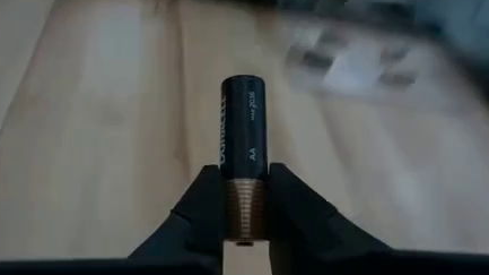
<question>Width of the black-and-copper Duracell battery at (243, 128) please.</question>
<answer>I'd estimate 13 millimeters.</answer>
